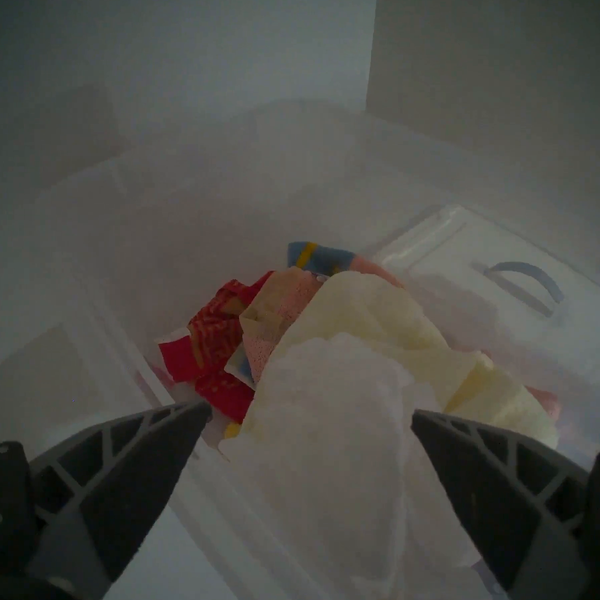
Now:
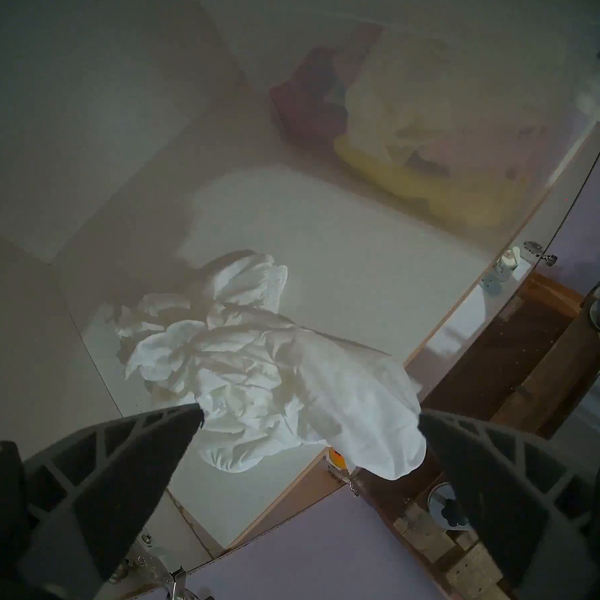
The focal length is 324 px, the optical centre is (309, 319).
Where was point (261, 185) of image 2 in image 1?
hidden
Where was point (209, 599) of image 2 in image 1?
out of view
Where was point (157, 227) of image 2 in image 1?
hidden
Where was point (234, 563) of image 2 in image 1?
out of view
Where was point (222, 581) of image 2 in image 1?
out of view
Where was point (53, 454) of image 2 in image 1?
on the gripper
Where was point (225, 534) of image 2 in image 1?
out of view
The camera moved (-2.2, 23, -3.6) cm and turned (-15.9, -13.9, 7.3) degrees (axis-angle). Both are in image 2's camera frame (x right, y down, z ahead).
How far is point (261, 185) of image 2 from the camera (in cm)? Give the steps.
Same point in image 1: hidden, so can't triangulate
Depth ~ 41.5 cm
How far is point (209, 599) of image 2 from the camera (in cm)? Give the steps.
Same point in image 1: out of view, so can't triangulate
Depth ~ 20.6 cm
